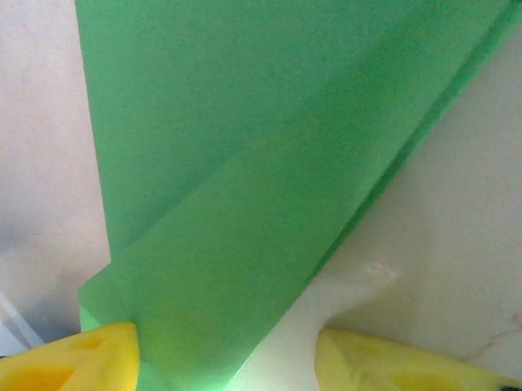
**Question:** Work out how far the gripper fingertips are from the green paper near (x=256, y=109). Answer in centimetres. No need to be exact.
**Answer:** 5 cm

